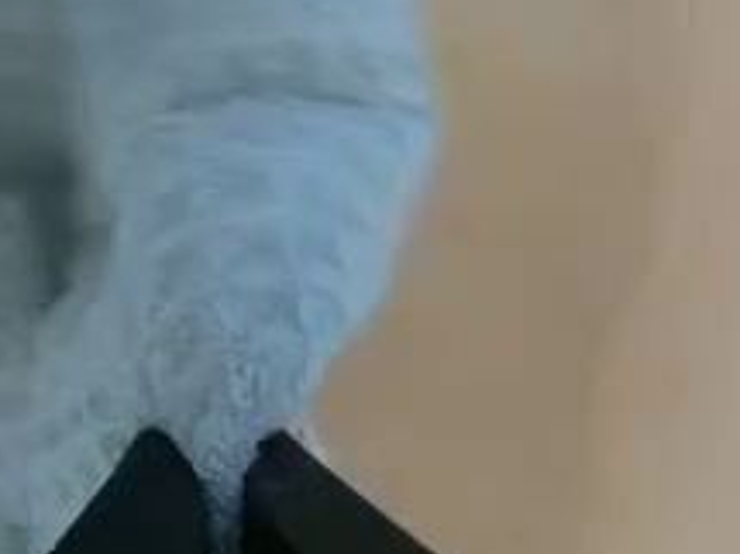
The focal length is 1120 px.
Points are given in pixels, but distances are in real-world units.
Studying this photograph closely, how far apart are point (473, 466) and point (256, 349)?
9.4cm

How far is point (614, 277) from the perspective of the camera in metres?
0.191

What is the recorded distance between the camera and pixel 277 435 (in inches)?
3.84

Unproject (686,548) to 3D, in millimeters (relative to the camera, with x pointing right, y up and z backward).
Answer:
(50, -45, -200)

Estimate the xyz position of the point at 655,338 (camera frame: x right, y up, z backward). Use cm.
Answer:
(4.4, -1.0, -19.4)

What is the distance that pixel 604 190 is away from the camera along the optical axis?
0.188 m

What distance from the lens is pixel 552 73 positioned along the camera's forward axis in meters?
0.183

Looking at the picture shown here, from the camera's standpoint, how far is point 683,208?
0.636ft

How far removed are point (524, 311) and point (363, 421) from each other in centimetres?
3.1

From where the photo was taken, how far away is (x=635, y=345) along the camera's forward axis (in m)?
0.193

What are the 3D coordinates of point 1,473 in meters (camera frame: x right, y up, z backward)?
(-0.054, -0.029, -0.158)

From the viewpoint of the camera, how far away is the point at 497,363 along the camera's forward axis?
18.5 centimetres

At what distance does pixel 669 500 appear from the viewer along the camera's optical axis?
19.8 centimetres

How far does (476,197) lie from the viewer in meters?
0.181
